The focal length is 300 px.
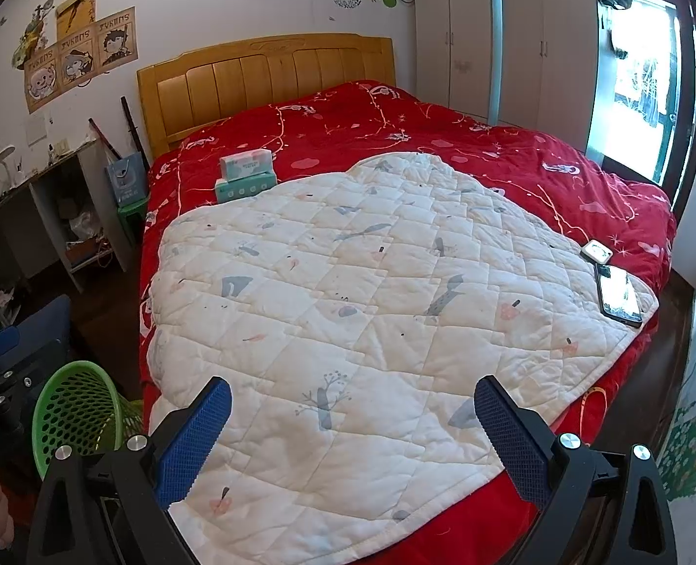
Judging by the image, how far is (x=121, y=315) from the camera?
1.14 meters

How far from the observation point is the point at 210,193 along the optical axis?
28.71 inches

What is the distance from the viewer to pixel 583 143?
1.23 metres

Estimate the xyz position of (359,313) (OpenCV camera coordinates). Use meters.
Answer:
(0.013, 0.037, 0.360)

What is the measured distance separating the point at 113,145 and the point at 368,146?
5.353ft

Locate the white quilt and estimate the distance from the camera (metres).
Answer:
[376,314], 0.355 metres

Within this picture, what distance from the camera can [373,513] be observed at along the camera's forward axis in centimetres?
16.6

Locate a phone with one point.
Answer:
(618, 295)

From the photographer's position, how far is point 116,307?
1188 millimetres

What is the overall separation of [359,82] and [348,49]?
0.34m

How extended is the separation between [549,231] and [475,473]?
1.743 feet

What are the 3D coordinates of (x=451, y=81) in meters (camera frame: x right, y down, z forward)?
(0.768, -1.520, 1.805)

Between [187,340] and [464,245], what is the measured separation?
42.9 centimetres

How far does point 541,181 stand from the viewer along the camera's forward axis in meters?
0.75

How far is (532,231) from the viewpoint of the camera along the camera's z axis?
0.51 meters

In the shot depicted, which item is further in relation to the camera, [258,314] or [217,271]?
[217,271]

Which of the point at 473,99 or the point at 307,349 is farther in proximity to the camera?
the point at 473,99

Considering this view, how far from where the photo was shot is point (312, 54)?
1579mm

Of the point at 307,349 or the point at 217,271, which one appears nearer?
the point at 307,349
